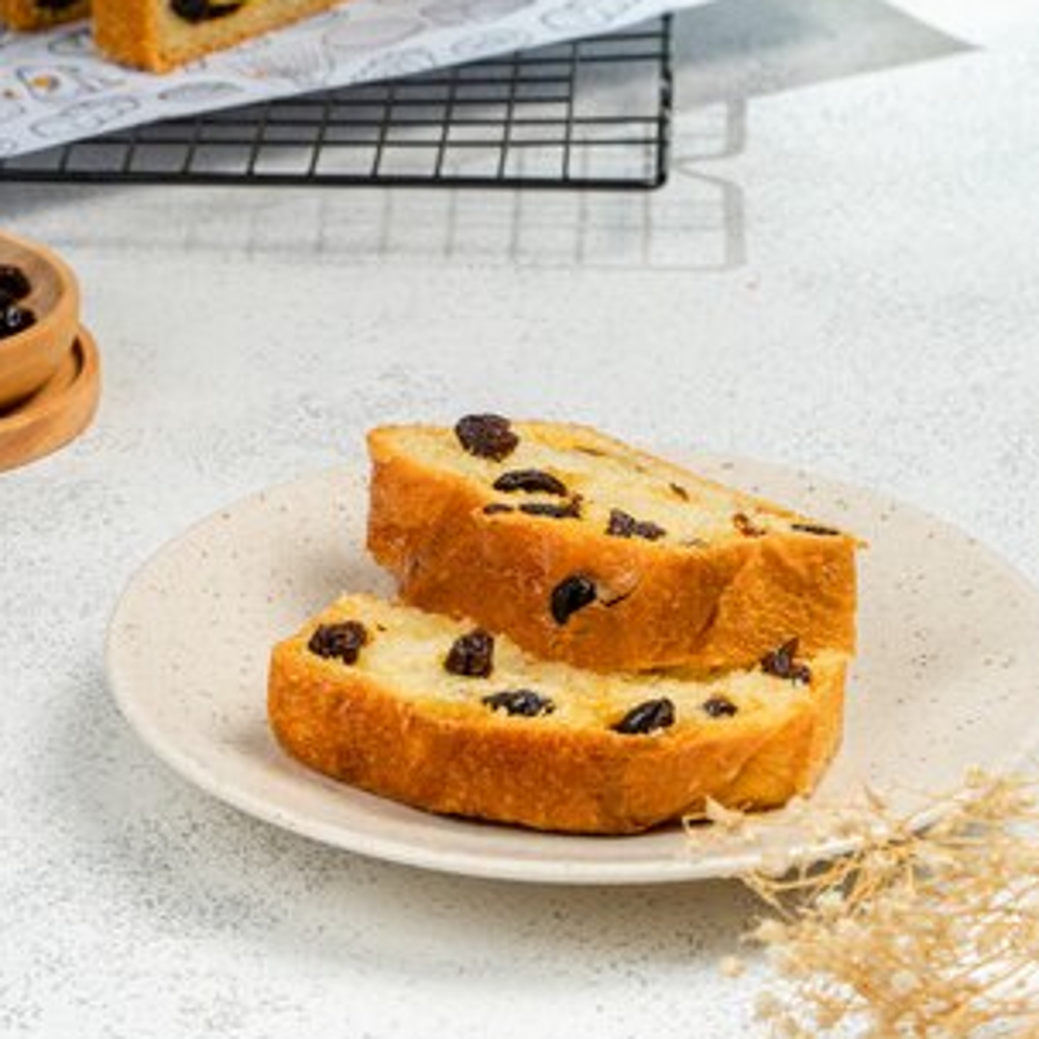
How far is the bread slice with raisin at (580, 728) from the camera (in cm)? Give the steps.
Endpoints: (266, 684), (831, 761)
Physical size ≈ 10.3 cm
Apparent size = √((831 - 266)² + (761 - 684)²) = 570 px
Focal length ≈ 5200 px
Distance = focal length · physical size / apparent size = 5200 · 10.3 / 570 = 94.0 cm
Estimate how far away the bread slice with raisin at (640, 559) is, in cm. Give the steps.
Endpoints: (369, 470), (853, 649)
Physical size ≈ 9.7 cm
Apparent size = √((853 - 369)² + (649 - 470)²) = 516 px
Distance = focal length · physical size / apparent size = 5200 · 9.7 / 516 = 97.8 cm
